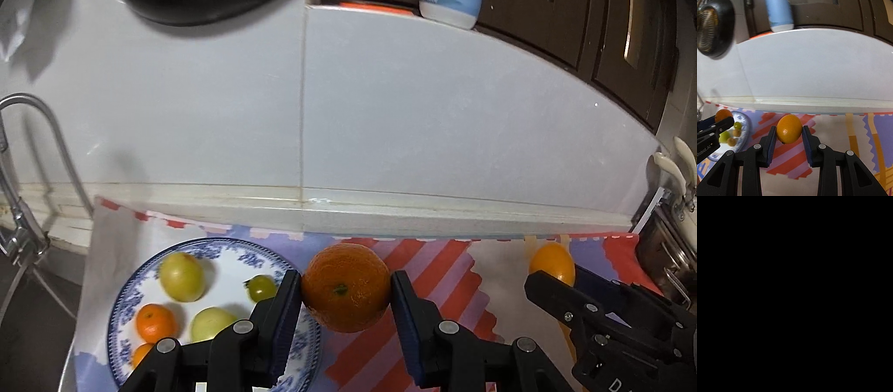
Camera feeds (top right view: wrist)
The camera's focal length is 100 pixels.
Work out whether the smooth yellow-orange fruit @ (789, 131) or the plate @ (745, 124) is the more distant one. plate
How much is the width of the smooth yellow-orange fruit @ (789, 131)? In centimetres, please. 3.6
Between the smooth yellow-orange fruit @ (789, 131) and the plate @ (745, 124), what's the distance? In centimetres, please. 23.8
